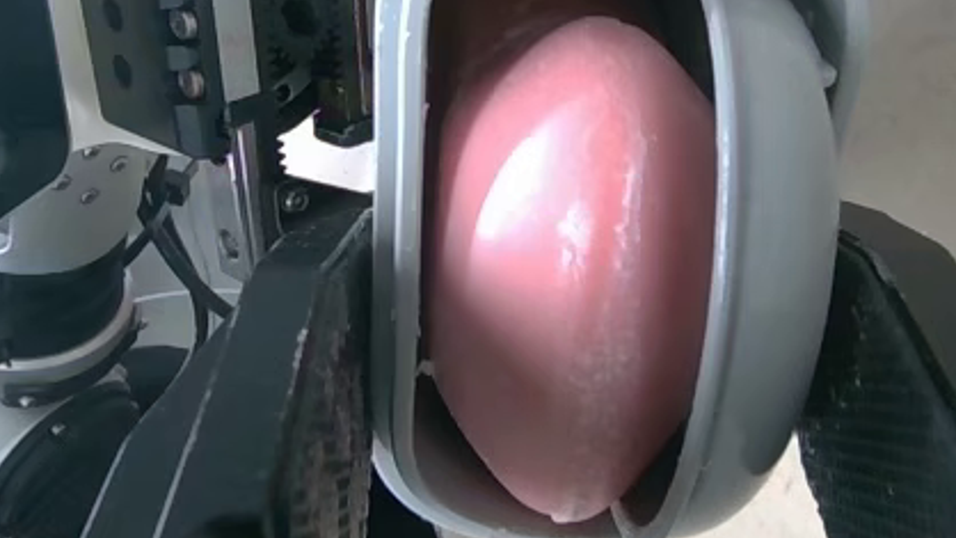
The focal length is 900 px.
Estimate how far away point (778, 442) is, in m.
0.070
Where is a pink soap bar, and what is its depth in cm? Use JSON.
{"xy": [561, 252], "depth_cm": 7.1}
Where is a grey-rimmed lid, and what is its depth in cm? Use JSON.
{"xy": [767, 72], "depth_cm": 6.4}
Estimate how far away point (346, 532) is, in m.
0.068
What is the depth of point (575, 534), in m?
0.074
